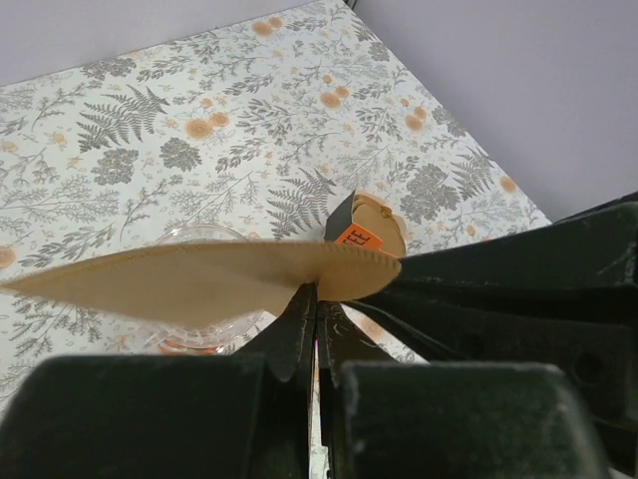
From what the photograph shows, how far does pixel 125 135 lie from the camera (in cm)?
57.3

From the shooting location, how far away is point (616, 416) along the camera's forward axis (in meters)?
0.08

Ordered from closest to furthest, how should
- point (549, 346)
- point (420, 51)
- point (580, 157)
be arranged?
point (549, 346) < point (580, 157) < point (420, 51)

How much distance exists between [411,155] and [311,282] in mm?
666

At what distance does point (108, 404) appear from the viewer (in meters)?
0.03

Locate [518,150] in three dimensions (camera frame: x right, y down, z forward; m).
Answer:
(0.418, -0.196, 0.813)

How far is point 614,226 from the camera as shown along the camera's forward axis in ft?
0.31

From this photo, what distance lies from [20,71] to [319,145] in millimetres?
452

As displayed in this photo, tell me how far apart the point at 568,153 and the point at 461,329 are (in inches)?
31.20

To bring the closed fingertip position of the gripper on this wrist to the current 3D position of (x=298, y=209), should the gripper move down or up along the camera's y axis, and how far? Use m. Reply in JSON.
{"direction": "up", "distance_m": 0.073}

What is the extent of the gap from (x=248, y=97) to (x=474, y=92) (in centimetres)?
47.7

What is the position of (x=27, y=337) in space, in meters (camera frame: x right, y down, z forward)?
(-0.329, 0.106, 0.432)

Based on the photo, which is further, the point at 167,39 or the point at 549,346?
the point at 167,39

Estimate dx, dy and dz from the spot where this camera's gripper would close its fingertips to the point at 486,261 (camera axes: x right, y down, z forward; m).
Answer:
(0.054, -0.013, -0.028)

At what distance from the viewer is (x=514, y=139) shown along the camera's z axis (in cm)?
80.6

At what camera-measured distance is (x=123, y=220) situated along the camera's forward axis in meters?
0.52

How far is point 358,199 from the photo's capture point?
0.51m

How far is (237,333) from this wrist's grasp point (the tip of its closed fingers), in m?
0.39

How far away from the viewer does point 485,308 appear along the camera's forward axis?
0.12m

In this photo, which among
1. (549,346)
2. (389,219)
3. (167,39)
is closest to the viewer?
(549,346)

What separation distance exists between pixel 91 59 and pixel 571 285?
2.371 ft

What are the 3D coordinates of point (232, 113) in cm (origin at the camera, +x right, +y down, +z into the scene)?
(-14.8, -21.9, 65.5)

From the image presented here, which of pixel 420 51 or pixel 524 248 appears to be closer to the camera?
pixel 524 248

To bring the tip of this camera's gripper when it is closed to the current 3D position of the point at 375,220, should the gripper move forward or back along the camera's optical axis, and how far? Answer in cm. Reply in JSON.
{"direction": "forward", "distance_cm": 36.7}

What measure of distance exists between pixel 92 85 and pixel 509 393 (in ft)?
2.34

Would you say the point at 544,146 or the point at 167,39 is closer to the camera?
the point at 167,39

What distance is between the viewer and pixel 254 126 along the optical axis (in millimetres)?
660
